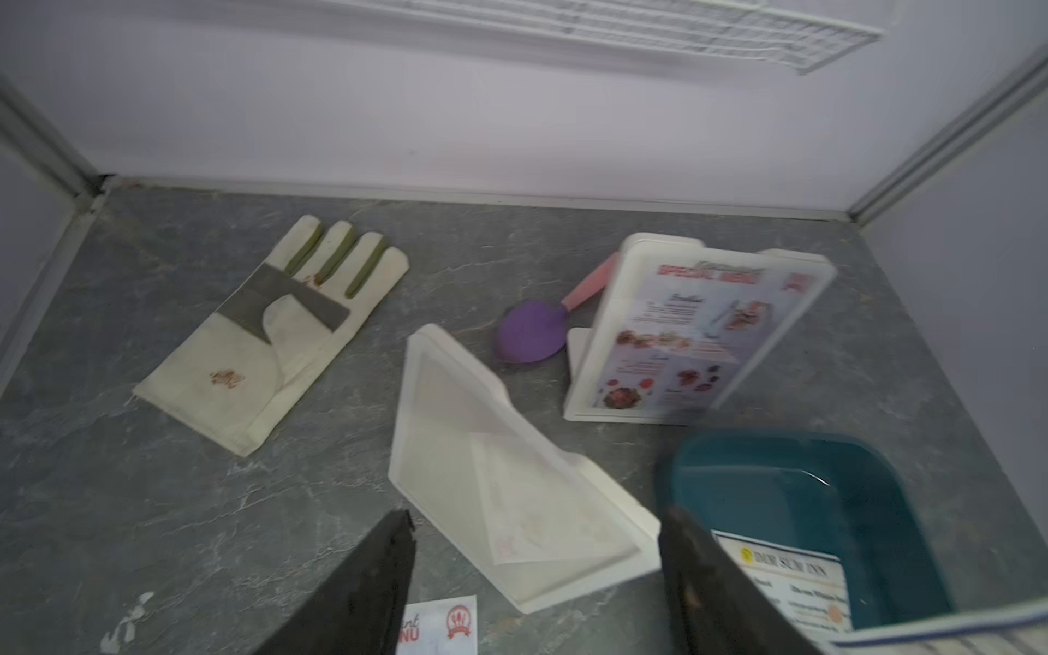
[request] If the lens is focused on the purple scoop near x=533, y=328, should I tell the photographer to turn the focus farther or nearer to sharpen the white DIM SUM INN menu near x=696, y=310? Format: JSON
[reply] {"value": "nearer"}
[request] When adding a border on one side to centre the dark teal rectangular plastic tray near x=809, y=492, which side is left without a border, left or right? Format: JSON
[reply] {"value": "left"}
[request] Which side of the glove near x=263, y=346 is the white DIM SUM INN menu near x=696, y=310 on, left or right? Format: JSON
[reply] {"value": "right"}
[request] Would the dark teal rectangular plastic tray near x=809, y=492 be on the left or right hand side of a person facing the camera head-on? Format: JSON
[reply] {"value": "left"}
